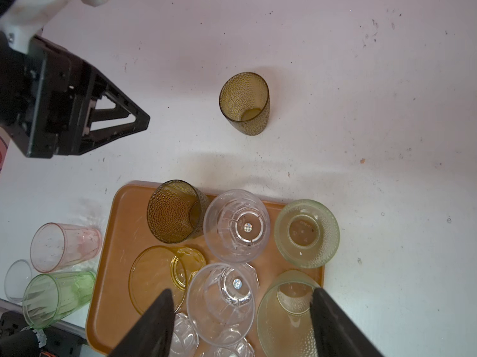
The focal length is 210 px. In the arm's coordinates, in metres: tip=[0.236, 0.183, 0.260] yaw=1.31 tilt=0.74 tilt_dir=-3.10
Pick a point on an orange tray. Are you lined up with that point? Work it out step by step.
Orange tray: pixel (114, 316)
Where the gripper would land, going straight down: (278, 252)
Error right in the image ≈ -0.288 m
Error up in the image ≈ -0.104 m
Image right, in the arm's axes = (cos(yaw), sin(yaw)) = (cos(1.31), sin(1.31)) = (0.258, 0.966)
Image up, in the arm's axes = (-sin(yaw), cos(yaw)) = (-0.966, 0.258)
Move = error right × image right + error up × image up = -0.288 × (0.258, 0.966) + (-0.104) × (-0.966, 0.258) = (0.026, -0.305) m
New position = tip + move = (0.236, 0.183) + (0.026, -0.305) = (0.262, -0.122) m
Distance to move = √(0.026² + (-0.305)²) = 0.306 m
Lined up (within 0.02 m)? 0.306 ≥ 0.02, so no
